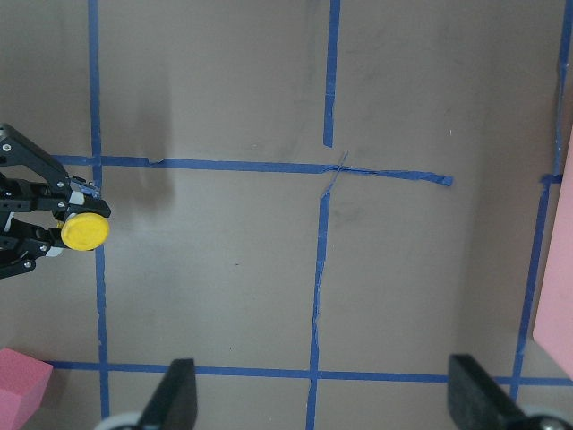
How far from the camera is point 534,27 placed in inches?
16.60

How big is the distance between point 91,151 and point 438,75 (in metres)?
0.372

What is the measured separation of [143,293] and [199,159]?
0.538ft

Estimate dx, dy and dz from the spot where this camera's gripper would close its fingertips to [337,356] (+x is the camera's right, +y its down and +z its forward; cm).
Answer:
(4.5, 10.3, 31.9)

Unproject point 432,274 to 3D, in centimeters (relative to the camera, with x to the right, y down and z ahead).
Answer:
(16.3, 6.5, 46.5)

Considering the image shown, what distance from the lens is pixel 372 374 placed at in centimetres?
48.4

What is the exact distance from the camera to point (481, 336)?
1.567ft

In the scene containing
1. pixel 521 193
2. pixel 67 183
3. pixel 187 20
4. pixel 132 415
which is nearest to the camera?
pixel 67 183

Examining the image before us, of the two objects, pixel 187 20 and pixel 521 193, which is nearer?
pixel 187 20

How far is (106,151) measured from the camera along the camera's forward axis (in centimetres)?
44.0

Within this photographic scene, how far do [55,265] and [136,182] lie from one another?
13.4 cm

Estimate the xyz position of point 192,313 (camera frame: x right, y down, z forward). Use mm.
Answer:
(-107, 110, 471)

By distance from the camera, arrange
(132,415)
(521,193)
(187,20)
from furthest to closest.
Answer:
(132,415) → (521,193) → (187,20)

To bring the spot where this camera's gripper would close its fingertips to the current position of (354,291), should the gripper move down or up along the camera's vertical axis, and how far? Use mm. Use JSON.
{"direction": "down", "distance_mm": 27}

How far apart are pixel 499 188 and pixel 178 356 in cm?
40.5

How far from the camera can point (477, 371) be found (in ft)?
0.425

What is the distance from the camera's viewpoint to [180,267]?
18.17 inches

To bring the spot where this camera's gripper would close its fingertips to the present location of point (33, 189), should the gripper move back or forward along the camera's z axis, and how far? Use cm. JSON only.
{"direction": "forward", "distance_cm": 17.3}

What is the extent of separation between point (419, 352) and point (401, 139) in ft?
0.802

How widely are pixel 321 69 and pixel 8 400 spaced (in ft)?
1.536

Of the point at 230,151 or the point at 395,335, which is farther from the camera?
the point at 395,335

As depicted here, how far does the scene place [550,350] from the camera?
438 mm

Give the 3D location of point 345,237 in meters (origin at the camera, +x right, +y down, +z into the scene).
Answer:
(0.063, 0.023, 0.457)

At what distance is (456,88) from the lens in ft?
1.415

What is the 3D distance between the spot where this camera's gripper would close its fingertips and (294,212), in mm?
298

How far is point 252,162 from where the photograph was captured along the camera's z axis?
1.452 ft

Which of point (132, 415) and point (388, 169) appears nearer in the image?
point (388, 169)
